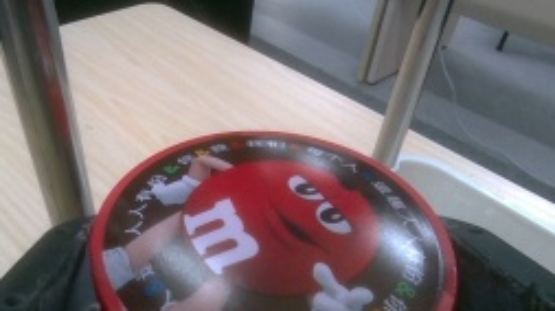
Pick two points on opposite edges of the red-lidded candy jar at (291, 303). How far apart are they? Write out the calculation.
Actual size: about 5.4 cm
Edges: (102, 303), (452, 303)
Size in the image = 452 - 102 = 350 px
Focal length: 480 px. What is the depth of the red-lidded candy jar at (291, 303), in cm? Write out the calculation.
Depth = focal length * actual size / size in the image = 480 * 5.4 / 350 = 7.4 cm
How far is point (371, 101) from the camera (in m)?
1.71
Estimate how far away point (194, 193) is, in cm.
8.8
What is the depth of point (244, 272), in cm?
7.4
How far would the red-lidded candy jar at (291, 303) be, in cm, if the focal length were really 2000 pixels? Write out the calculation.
Depth = focal length * actual size / size in the image = 2000 * 5.4 / 350 = 30.9 cm
